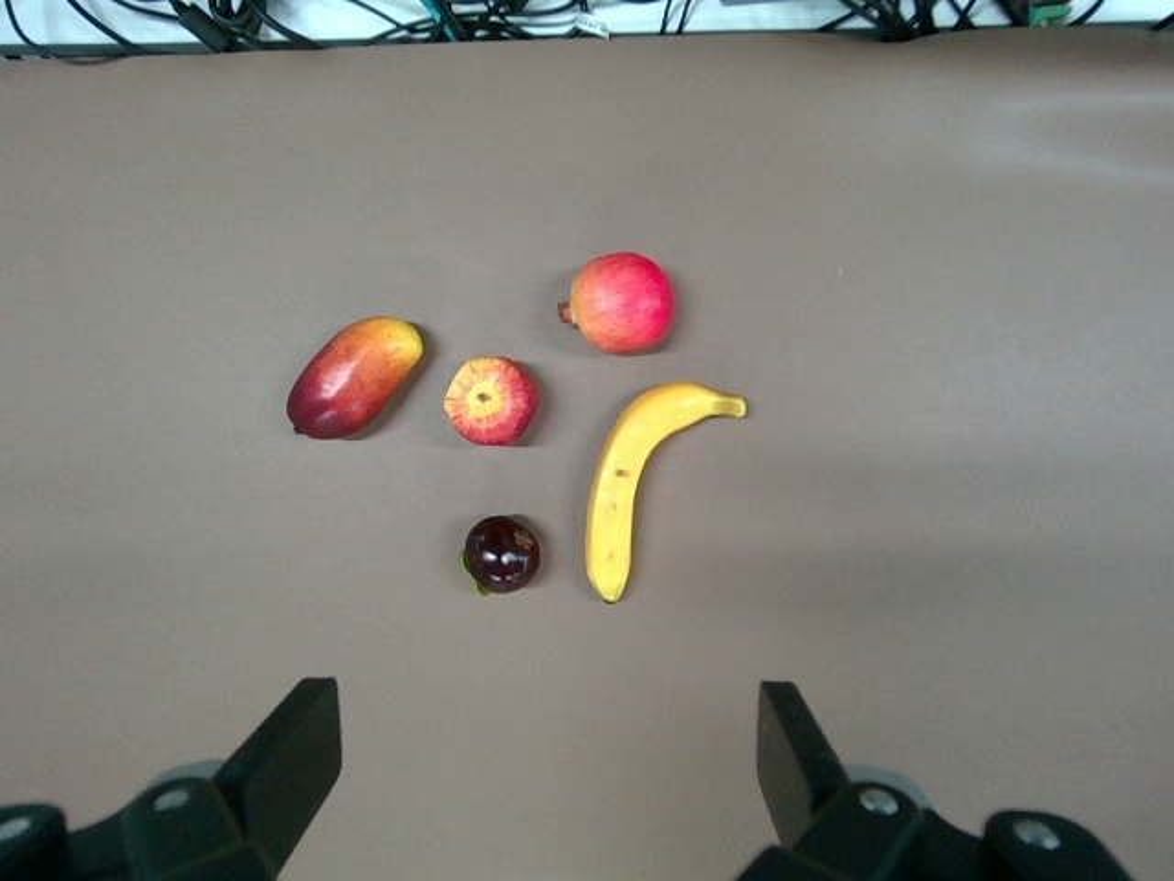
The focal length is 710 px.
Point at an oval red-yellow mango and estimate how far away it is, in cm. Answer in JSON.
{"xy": [353, 377], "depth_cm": 54.1}
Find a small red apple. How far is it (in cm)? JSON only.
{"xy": [490, 399], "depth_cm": 52.6}
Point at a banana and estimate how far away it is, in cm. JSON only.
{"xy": [670, 408], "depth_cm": 54.6}
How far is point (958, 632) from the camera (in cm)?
57.1
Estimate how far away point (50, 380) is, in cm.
60.9
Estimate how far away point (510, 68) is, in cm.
58.0
